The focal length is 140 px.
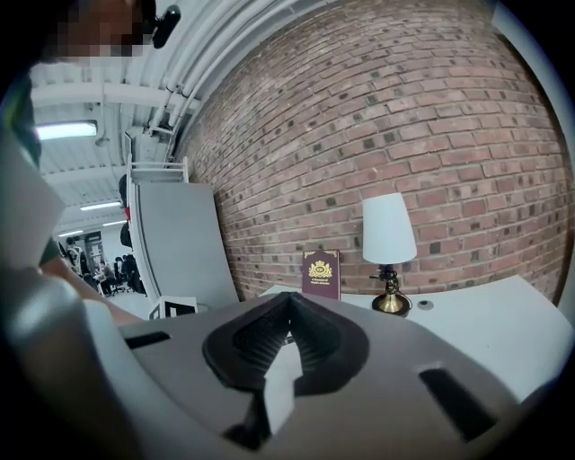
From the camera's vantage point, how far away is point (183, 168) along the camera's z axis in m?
1.15

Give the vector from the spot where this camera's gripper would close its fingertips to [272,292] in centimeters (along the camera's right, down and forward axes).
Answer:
(-8.8, 31.0, 59.1)

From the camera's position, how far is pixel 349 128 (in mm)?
429

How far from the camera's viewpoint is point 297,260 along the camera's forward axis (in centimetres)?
66.8

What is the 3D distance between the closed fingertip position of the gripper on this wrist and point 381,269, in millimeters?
402

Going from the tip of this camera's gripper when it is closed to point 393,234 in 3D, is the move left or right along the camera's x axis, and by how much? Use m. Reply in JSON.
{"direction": "right", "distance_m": 0.262}

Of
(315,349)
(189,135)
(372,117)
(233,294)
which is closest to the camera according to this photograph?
(315,349)

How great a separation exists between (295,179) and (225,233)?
73.1 centimetres

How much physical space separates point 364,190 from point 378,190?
0.169 feet

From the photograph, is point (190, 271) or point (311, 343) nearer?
point (311, 343)

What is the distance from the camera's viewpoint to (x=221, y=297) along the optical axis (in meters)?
0.84

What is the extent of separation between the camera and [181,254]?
672mm

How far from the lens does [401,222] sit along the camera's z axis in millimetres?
284

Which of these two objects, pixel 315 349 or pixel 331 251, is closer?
pixel 315 349

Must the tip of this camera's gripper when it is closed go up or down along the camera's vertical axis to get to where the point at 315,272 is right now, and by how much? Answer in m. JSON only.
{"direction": "down", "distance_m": 0.135}

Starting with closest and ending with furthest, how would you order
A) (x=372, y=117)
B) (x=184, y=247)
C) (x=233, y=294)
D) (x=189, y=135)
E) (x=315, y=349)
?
(x=315, y=349)
(x=372, y=117)
(x=184, y=247)
(x=233, y=294)
(x=189, y=135)

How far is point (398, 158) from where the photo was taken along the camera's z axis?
363mm

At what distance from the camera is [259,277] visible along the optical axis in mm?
865

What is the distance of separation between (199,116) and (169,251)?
1477 mm

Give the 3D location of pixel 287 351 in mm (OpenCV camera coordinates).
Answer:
(-6, 382, 325)

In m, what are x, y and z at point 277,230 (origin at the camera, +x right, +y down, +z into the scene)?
(-0.067, 0.021, 0.708)

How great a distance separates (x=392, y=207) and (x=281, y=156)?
52.9 centimetres

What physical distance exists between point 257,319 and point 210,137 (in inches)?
55.35

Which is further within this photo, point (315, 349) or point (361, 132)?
point (361, 132)

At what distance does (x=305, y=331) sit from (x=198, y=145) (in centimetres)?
169.6

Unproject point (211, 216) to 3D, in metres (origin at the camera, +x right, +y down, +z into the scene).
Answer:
(-0.553, -0.067, 0.877)

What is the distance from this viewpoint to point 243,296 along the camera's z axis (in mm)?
1036
